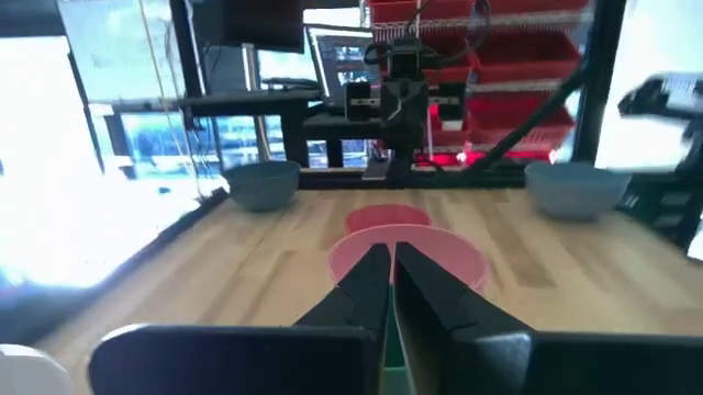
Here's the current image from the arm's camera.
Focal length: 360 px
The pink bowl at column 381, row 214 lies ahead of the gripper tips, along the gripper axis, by 0.41m.
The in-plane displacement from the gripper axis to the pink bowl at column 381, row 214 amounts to 0.03m to the right and 0.15m down.
